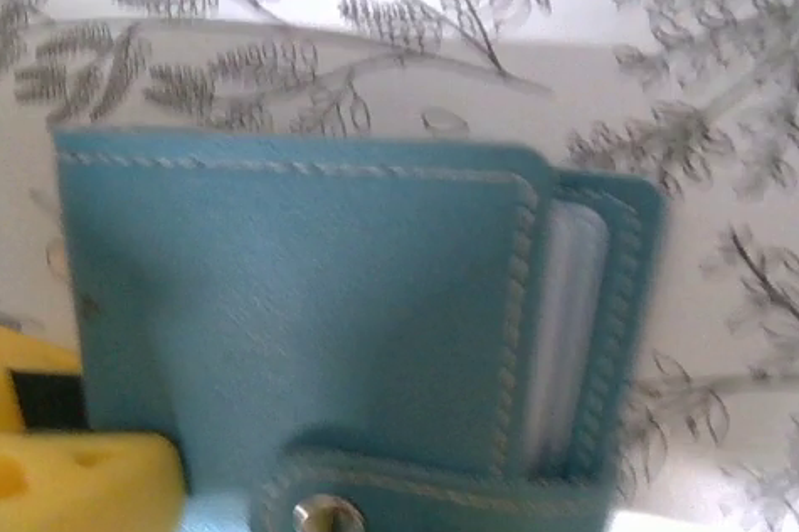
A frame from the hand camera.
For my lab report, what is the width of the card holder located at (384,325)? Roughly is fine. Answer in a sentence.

The width of the card holder located at (384,325) is 5cm.

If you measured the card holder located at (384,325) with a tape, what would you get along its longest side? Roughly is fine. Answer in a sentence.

The true length of the card holder located at (384,325), not its pixel size, is 8cm.

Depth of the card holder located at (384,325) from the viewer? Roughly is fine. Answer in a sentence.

In camera coordinates, the card holder located at (384,325) has a depth of 8cm.

